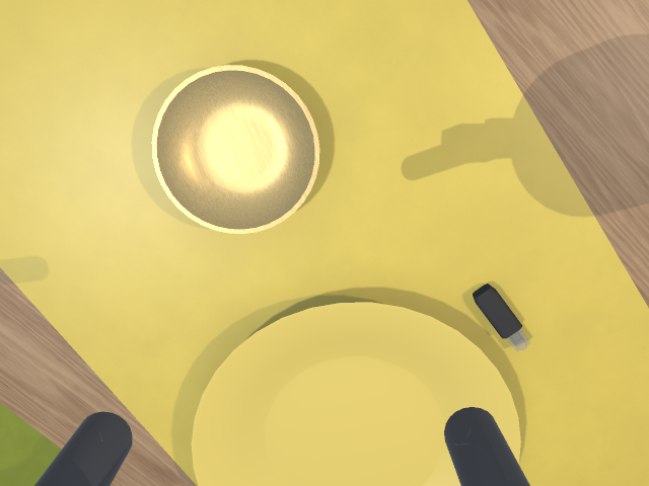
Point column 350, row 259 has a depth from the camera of 0.392 m.
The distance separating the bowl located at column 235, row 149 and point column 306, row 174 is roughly 0.051 m.
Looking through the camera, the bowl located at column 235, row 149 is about 0.367 m away.
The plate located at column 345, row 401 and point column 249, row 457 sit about 0.085 m from each other.
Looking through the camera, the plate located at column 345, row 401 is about 0.417 m away.
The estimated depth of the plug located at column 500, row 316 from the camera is 0.390 m.
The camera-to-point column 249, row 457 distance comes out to 0.425 m.
